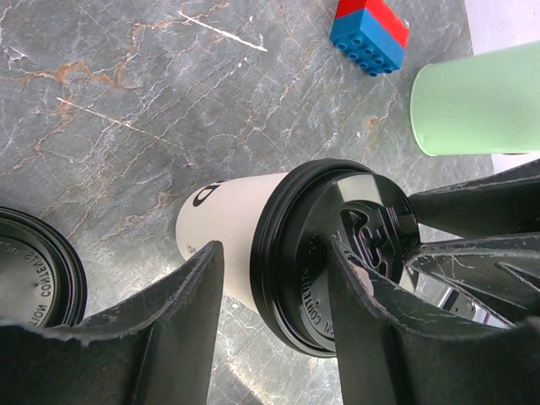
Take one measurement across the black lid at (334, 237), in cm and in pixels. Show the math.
Physical span ≈ 8.2 cm
Edges: (263, 319), (386, 178)
Span in the image = √((386 - 263)² + (319 - 178)²) = 187 px
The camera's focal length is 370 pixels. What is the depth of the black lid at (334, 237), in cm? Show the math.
Distance = focal length × physical span / span in the image = 370 × 8.2 / 187 = 16.2 cm
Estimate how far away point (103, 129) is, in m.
0.20
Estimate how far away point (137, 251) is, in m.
0.22
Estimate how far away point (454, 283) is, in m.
0.16
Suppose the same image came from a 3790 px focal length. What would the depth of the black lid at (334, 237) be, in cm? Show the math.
Distance = focal length × physical span / span in the image = 3790 × 8.2 / 187 = 166.2 cm
